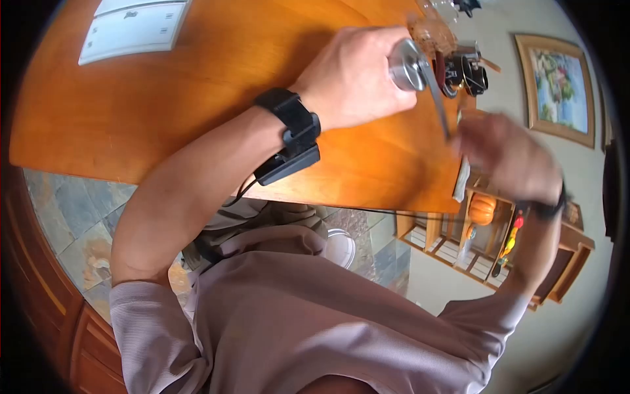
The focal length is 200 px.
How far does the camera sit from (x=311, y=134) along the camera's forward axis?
157 mm

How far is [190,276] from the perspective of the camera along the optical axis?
31.2 cm

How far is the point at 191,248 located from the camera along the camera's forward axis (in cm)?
31.5

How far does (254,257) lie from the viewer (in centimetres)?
32.3

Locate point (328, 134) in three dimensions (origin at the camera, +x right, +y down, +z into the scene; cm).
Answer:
(2.3, -7.0, 24.7)

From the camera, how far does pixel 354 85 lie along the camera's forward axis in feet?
0.455

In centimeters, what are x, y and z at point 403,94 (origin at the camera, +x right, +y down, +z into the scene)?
(8.4, -8.6, 15.1)

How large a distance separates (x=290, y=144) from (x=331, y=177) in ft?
0.418

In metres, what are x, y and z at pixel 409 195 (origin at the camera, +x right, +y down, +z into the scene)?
(0.202, 0.009, 0.377)

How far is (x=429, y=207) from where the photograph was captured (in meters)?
0.438

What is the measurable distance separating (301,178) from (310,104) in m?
0.114

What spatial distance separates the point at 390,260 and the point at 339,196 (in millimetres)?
1770

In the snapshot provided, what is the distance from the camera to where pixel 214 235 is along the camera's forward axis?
13.28 inches

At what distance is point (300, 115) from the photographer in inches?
5.67

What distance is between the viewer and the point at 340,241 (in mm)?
1051

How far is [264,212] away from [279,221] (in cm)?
3.9

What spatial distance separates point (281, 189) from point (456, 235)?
1658 millimetres
